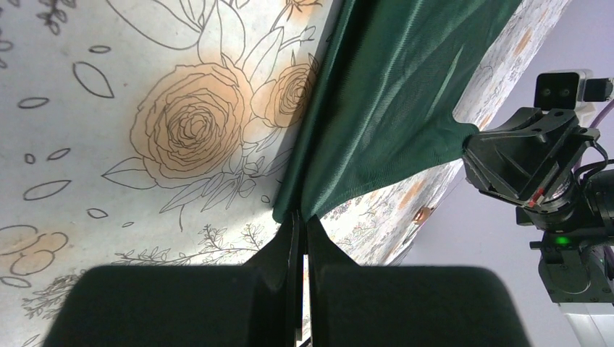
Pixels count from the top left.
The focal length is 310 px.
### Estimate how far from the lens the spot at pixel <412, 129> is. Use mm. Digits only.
232

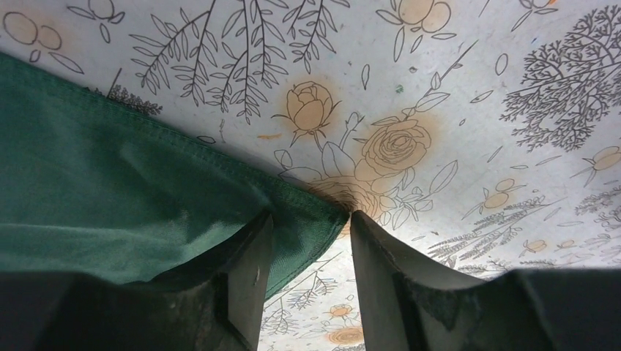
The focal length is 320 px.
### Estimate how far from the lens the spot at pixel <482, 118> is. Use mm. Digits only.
118

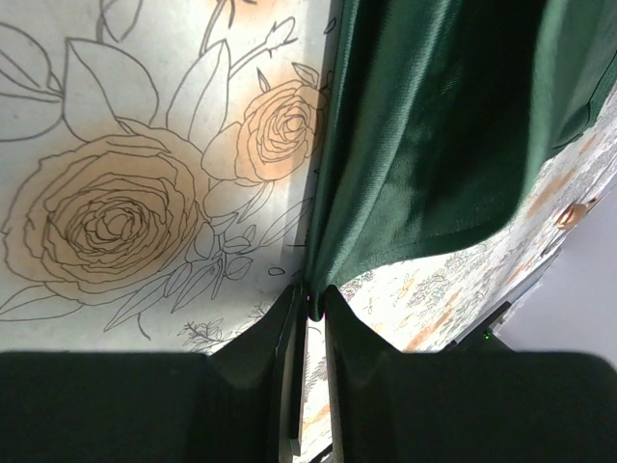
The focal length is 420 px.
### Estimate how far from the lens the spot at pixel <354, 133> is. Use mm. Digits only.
115

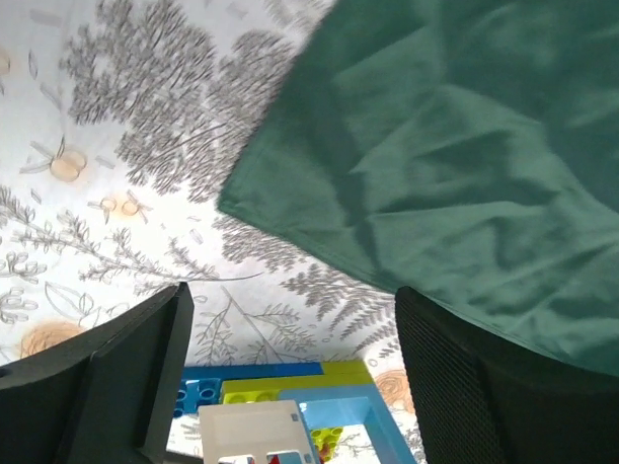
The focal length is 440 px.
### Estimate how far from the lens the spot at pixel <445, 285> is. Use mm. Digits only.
275

